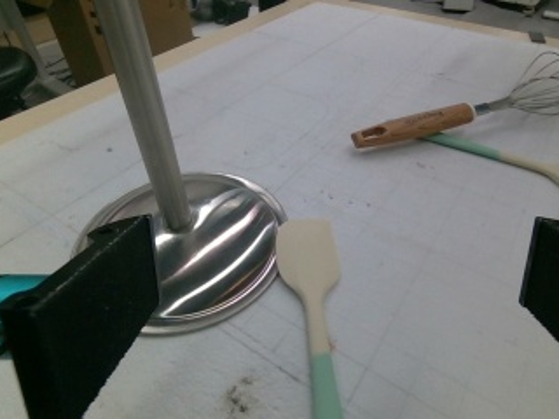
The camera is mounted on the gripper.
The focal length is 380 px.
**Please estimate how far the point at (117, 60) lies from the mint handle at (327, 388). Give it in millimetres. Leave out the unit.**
190

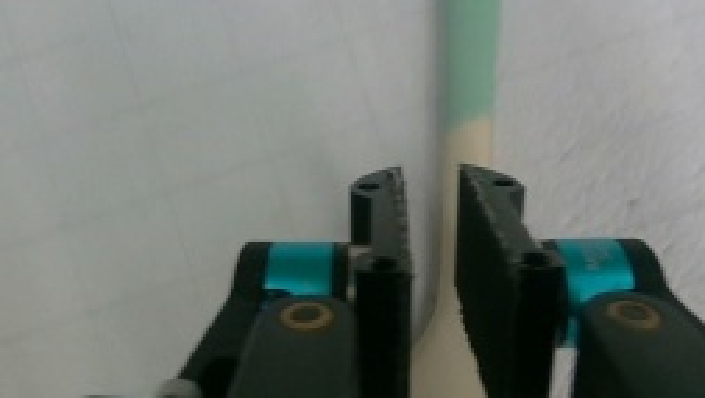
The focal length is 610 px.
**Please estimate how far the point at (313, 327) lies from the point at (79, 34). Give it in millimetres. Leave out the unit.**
105

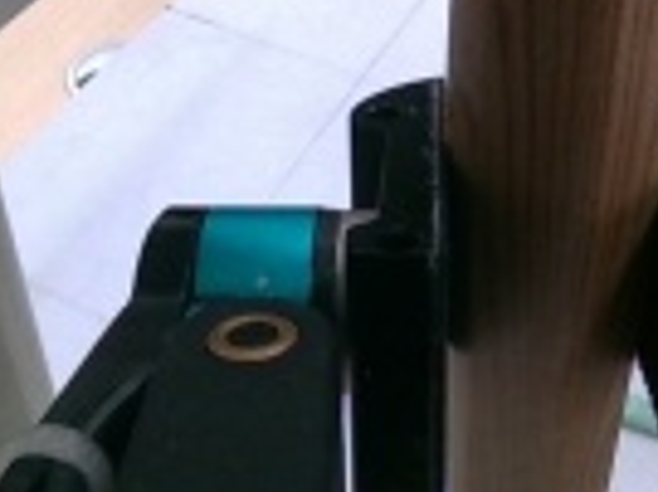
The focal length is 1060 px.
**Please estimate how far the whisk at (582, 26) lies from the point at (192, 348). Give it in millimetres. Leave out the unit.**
37

